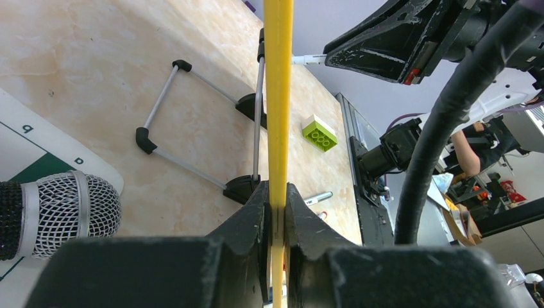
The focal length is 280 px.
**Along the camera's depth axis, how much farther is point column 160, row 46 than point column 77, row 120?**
4.9 inches

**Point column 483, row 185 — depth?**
141.6 inches

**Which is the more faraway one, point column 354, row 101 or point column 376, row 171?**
point column 354, row 101

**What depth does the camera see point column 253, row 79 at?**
19.1 inches

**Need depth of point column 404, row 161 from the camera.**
21.4 inches

